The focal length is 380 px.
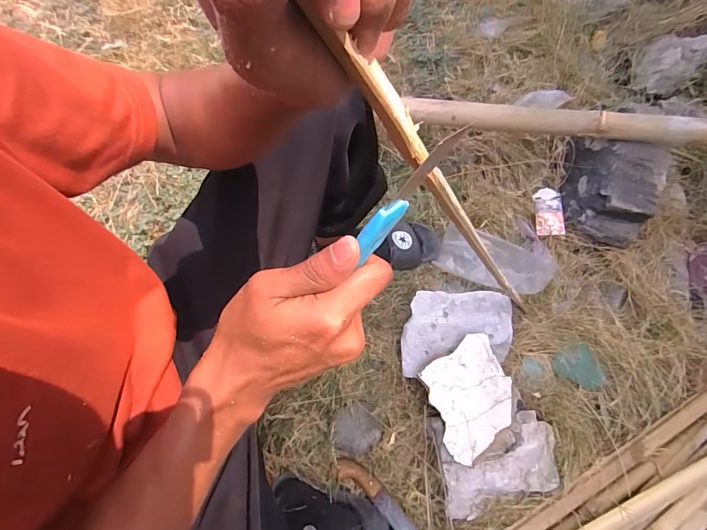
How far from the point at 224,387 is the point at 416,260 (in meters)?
0.612

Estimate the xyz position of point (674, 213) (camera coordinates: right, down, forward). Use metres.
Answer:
(0.667, -0.108, 0.798)

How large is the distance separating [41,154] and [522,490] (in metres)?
0.764

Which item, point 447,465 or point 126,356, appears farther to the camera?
point 447,465

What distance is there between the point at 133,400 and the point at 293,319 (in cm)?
24.1

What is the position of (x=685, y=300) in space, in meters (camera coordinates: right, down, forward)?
(0.646, 0.070, 0.749)

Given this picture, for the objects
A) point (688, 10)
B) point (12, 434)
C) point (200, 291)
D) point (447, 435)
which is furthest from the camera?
point (688, 10)

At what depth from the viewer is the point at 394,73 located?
0.917 meters

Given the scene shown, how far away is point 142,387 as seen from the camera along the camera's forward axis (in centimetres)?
35.9

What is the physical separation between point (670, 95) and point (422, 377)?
0.840 metres

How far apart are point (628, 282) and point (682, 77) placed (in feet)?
1.513

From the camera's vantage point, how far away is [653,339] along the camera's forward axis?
0.721 m

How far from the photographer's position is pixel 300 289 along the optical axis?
20.8cm

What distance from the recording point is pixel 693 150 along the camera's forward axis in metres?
0.829

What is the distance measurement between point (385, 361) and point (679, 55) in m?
0.908

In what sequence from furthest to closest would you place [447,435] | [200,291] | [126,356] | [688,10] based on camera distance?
1. [688,10]
2. [447,435]
3. [200,291]
4. [126,356]

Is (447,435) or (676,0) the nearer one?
(447,435)

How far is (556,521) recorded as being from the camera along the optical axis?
25.03 inches

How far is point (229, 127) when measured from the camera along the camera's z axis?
24.4 cm

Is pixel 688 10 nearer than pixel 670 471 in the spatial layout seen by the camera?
No

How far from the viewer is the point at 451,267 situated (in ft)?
2.606

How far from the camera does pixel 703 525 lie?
0.651 meters

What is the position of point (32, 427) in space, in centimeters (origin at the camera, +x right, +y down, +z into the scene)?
(-18.2, 9.3, 21.9)
